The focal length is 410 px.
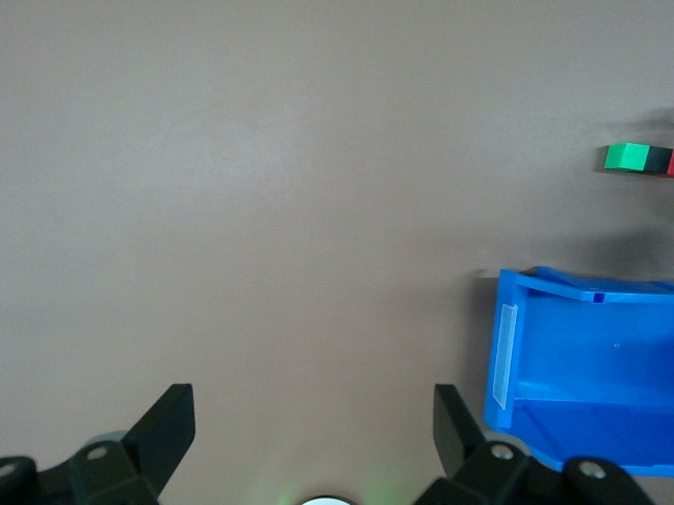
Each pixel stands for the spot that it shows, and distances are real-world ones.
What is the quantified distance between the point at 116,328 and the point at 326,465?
419mm

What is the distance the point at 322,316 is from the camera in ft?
2.12

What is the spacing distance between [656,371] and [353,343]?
485mm

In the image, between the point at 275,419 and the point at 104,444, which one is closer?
the point at 104,444

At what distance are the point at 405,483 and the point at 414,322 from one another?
0.29m

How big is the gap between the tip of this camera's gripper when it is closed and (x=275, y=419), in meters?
0.56

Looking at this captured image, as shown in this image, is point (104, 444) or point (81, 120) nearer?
point (104, 444)

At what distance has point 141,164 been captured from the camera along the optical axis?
614 mm

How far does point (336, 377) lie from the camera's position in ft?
2.18

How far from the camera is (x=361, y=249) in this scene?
62.7 cm

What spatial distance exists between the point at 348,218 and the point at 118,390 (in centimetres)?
48.1

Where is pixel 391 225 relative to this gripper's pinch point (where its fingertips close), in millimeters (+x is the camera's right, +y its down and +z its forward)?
(88, -110, 455)

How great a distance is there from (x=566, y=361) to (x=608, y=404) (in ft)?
0.34

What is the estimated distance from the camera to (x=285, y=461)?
0.69 m

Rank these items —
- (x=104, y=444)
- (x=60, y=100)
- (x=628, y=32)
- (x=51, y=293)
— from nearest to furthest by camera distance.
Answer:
1. (x=104, y=444)
2. (x=628, y=32)
3. (x=60, y=100)
4. (x=51, y=293)

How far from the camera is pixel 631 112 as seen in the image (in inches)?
22.86

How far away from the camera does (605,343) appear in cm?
64.0

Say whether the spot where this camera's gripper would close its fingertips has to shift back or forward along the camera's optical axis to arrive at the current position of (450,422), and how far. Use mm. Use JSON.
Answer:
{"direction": "back", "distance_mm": 39}

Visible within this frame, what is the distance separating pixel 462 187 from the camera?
60.7 centimetres

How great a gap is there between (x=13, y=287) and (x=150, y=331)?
0.23 metres

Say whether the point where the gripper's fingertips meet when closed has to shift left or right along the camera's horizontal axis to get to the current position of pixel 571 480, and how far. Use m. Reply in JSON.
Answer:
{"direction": "right", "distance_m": 0.064}

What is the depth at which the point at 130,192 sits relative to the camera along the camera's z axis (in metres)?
0.62

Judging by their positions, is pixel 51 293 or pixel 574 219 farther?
pixel 51 293

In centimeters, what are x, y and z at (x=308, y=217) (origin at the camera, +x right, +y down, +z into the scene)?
(-4.9, -6.0, 62.0)

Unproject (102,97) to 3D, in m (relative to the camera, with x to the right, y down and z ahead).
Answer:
(-0.351, -0.236, 0.598)

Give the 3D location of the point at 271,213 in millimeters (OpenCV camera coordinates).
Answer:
(-105, -67, 621)

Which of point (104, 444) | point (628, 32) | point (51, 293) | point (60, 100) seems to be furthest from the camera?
point (51, 293)
